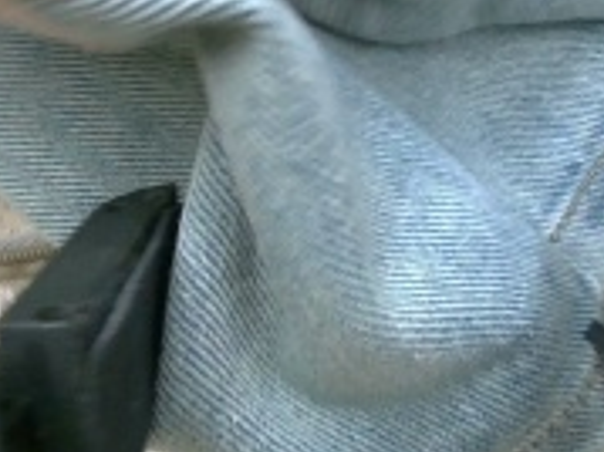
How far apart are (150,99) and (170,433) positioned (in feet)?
0.13

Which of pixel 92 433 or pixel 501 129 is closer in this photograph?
pixel 92 433

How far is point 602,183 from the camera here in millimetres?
115

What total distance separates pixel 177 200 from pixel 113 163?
0.033 ft

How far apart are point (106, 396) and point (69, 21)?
0.04 metres

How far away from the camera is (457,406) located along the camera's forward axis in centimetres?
9.5

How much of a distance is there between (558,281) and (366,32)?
4.6cm

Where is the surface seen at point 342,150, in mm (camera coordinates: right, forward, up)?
(5, 85, 9)

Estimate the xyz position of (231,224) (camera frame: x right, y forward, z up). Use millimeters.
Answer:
(-8, 87, 0)

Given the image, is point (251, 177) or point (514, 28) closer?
point (251, 177)

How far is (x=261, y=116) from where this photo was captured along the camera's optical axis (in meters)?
0.08

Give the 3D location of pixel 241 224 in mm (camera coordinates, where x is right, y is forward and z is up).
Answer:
(-7, 87, 0)

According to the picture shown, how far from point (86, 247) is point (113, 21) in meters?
0.03

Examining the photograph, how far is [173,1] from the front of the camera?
7.6 centimetres

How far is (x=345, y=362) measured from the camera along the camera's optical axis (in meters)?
0.09

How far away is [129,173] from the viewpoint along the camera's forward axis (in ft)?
0.32

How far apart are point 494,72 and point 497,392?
49mm

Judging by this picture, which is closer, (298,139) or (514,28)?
(298,139)

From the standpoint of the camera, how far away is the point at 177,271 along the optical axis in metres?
0.09

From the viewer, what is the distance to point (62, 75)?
93 mm

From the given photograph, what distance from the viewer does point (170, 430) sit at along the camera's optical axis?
8.8cm
